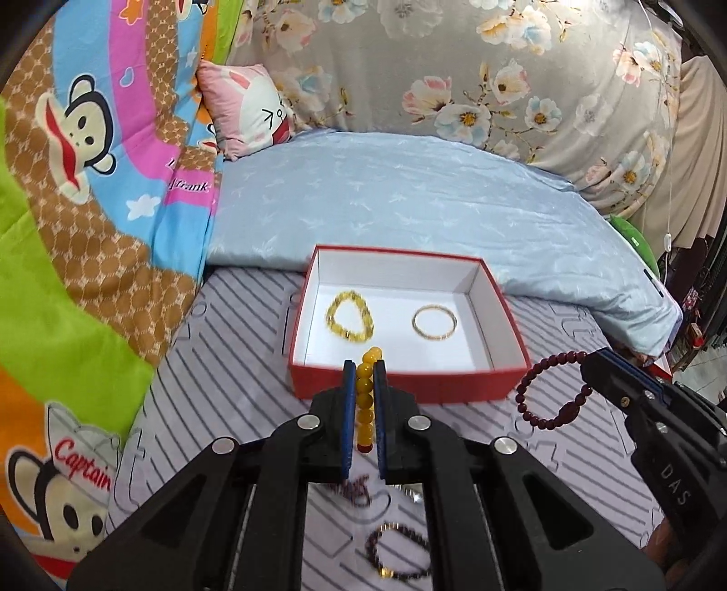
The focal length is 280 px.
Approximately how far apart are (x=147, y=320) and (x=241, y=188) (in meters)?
0.351

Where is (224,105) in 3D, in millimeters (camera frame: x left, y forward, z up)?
(409, 605, 557)

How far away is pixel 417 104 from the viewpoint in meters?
0.865

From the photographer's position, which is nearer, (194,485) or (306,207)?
(194,485)

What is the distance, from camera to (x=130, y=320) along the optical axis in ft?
0.924

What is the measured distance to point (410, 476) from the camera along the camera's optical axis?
0.064m

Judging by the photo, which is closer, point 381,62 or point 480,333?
point 480,333

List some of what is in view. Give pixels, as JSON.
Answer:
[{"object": "thin gold bangle", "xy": [433, 323]}, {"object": "cartoon blanket", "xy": [91, 204]}, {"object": "red box", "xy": [409, 387]}, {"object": "dark red bead bracelet", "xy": [550, 390]}, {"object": "yellow bead bracelet", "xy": [365, 400]}, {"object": "yellow crystal bracelet", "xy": [350, 315]}]

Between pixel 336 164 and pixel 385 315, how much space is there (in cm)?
50.4

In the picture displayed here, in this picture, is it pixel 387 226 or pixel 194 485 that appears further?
pixel 387 226

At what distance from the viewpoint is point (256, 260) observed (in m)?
0.383

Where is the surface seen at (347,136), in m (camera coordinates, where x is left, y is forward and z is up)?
(0.060, 0.912, 0.584)

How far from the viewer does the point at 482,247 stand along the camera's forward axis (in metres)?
0.448

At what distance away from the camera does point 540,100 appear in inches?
28.62

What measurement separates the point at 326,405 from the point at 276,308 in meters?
0.283

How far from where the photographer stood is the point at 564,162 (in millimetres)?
868

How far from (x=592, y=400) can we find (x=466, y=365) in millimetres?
204

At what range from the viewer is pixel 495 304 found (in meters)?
0.323
